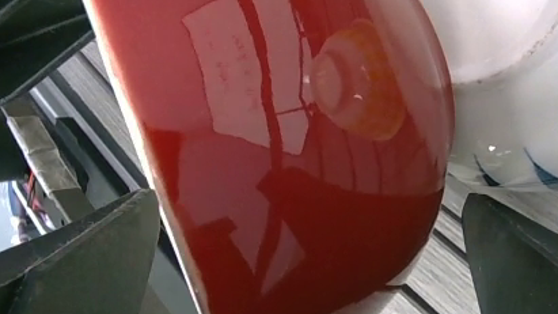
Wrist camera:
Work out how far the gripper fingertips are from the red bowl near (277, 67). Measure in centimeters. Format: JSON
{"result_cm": 7.0}
